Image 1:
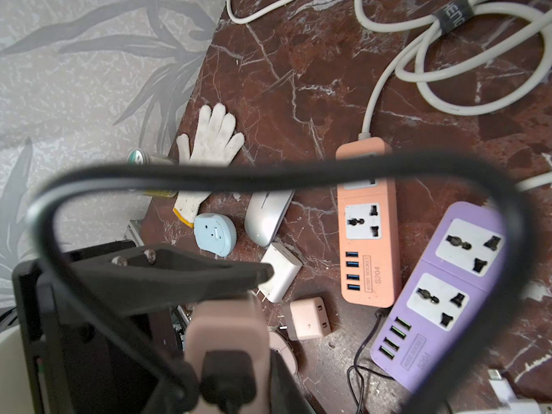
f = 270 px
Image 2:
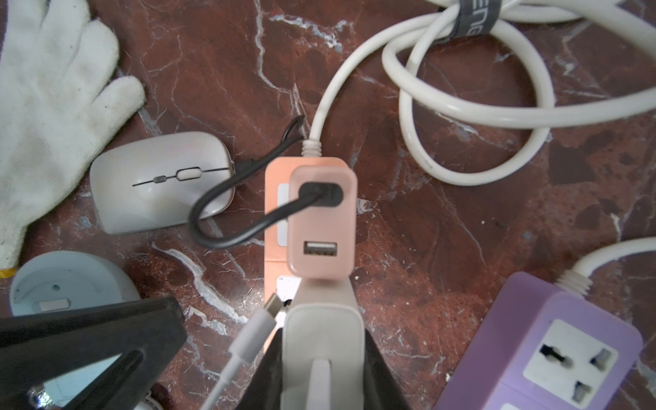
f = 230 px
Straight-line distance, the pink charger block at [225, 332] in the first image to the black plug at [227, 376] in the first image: one centimetre.
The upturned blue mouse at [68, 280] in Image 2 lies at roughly fourteen centimetres from the camera.
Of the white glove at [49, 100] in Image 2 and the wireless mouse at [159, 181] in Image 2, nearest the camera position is the wireless mouse.
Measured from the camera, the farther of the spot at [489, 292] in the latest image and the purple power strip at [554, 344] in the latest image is the spot at [489, 292] in the latest image.
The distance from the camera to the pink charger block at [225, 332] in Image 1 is eight centimetres.
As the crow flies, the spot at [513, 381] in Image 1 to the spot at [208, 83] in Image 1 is fifty-four centimetres.
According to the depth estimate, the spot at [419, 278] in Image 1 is twenty-eight centimetres from the camera.
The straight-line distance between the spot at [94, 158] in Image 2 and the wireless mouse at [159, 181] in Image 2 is eight centimetres.
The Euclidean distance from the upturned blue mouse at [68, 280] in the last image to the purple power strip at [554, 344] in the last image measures twenty-seven centimetres.
